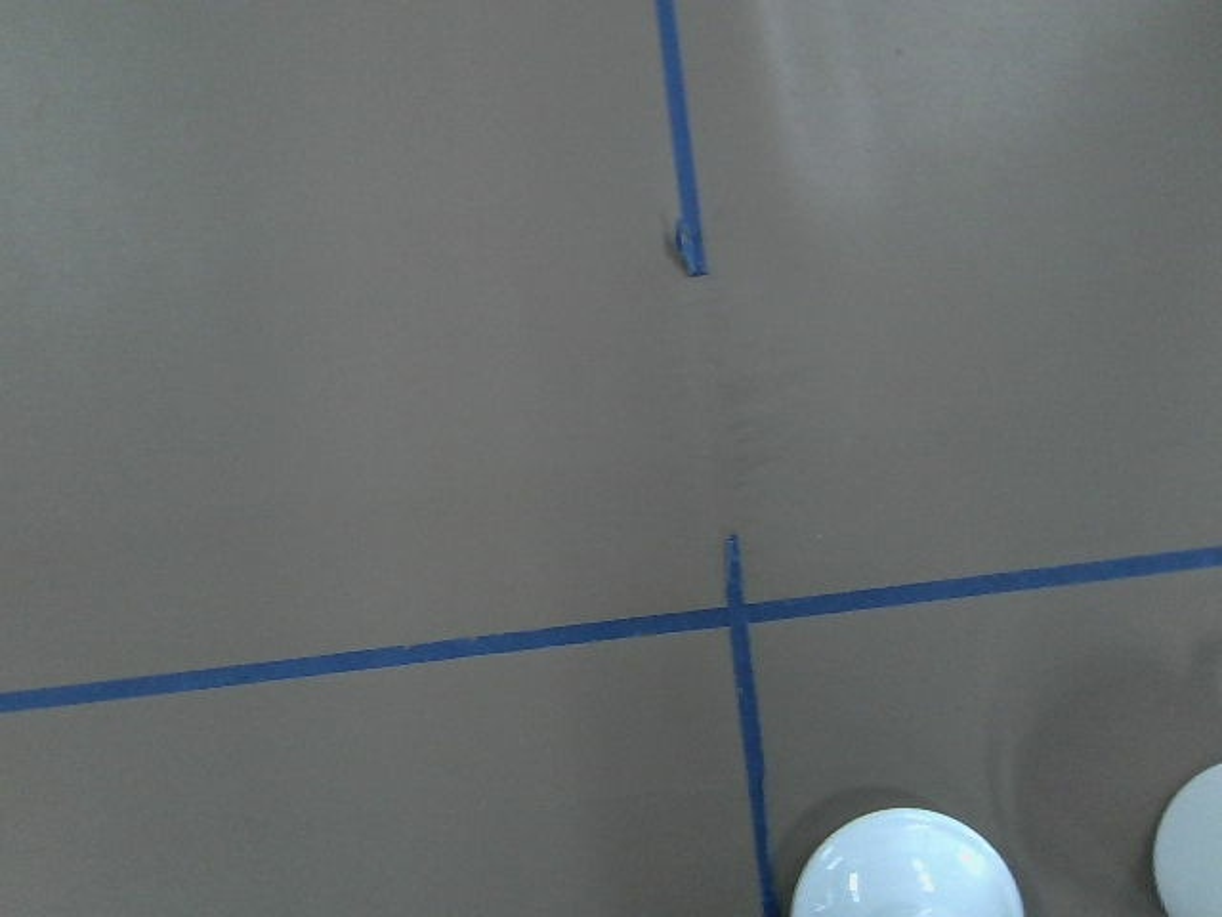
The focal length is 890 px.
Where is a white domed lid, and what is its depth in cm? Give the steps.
Location: (898, 860)
Edge pixels: (808, 862), (1003, 862)
Size in the image = 1003 − 808 = 195 px
Actual size ≈ 9.1 cm
Depth = focal length × actual size / size in the image = 890 × 9.1 / 195 = 41.5 cm
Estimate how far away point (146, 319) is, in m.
0.468
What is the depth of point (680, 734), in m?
0.436
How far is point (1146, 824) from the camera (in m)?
0.425
